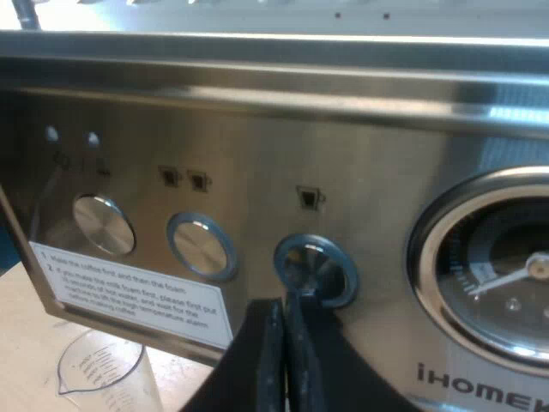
- Tell me the distance from the viewpoint to the spot at (x=8, y=295).
- 54.2 cm
- what depth is the spot at (x=265, y=99) at
- 9.6 cm
- Compute the depth of the spot at (x=497, y=309) in camera coordinates.
- 10.3 cm
